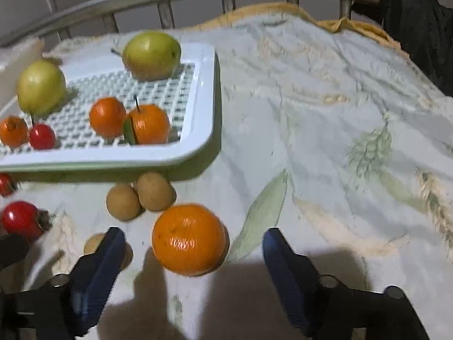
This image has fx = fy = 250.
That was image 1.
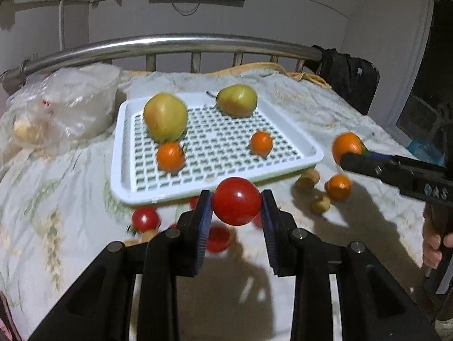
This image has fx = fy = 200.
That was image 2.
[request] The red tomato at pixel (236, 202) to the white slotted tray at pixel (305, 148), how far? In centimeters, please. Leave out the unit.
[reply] 26.2
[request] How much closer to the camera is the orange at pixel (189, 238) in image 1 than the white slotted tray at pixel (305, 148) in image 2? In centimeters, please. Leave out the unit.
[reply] 21.0
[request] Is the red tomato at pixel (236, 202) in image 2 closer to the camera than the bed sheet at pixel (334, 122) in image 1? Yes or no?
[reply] Yes
